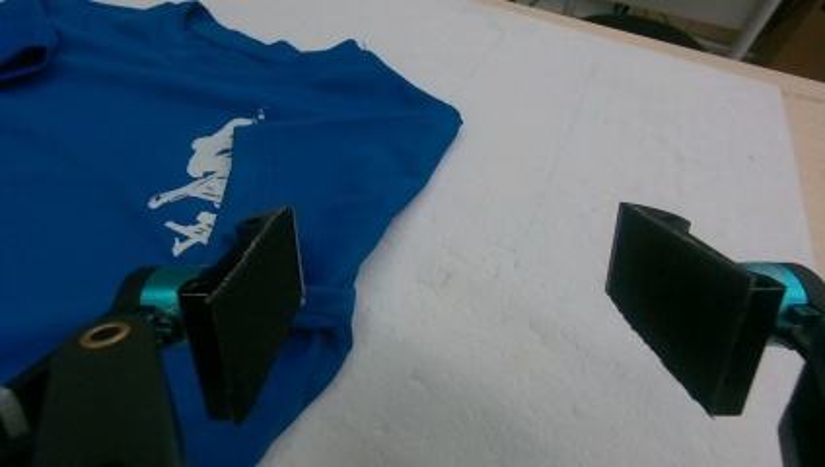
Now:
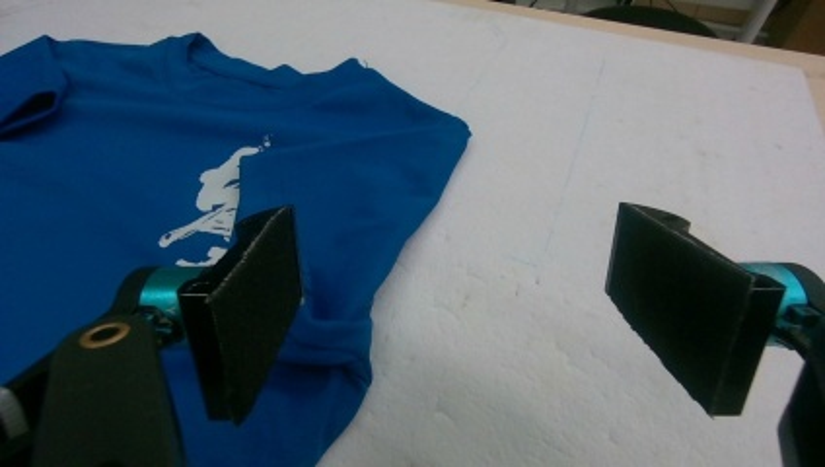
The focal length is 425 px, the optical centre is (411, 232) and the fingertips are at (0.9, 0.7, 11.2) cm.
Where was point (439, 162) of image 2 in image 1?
[430, 147]
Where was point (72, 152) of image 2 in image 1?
[62, 110]
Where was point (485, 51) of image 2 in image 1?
[482, 44]
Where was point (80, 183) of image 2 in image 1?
[70, 142]
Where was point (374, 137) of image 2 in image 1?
[368, 117]
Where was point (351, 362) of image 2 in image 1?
[333, 327]
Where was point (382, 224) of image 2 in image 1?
[370, 202]
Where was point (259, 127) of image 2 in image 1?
[254, 99]
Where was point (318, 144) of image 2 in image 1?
[312, 121]
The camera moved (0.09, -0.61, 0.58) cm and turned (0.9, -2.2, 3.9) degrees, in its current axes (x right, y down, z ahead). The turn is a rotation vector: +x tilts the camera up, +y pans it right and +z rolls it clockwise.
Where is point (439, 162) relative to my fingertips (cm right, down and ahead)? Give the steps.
Same point in image 1: (430, 147)
Lens distortion: small
Corrected for the turn = (430, 147) rotated by (-0.9, 2.2, -3.9) degrees = (441, 152)
Shift in y = 152 − 162 = -10 px
Pixels from centre = 152 − 232 = -80 px
Depth = (focal length × move down − pixels from centre × move ahead) / shift = (425 × (-0.61) − (-80) × 0.58) / (-10) = (-259.25 − (-46.4)) / (-10) = -212.85 / (-10) = 21.3 cm
Right of the camera = (x − centre x) × depth / focal length = (439 − 411) × 21.3 / 425 = 1.4 cm
Down from the camera = (y − centre y) × depth / focal length = (162 − 232) × 21.3 / 425 = -3.5 cm
Offset = (right, down, depth) − fingertips = (1.4, -3.5, 21.3) − (0.9, 0.7, 11.2) = (0.5, -4.2, 10.1) cm
Would the fingertips close on that exact spot? no
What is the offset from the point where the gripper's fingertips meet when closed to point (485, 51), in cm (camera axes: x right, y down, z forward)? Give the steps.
Same point in image 1: (482, 44)
Lens distortion: small
Corrected for the turn = (482, 44) rotated by (-0.9, 2.2, -3.9) degrees = (486, 46)
Shift in y = 46 − 51 = -5 px, too small to triangulate
Depth ≈ 30.3 cm
Right of the camera = (x − centre x) × depth / focal length = (485 − 411) × 30.3 / 425 = 5.3 cm
Down from the camera = (y − centre y) × depth / focal length = (51 − 232) × 30.3 / 425 = -12.9 cm
Offset = (right, down, depth) − fingertips = (5.3, -12.9, 30.3) − (0.9, 0.7, 11.2) = (4.4, -13.6, 19.1) cm
Would the fingertips close on that exact spot? no
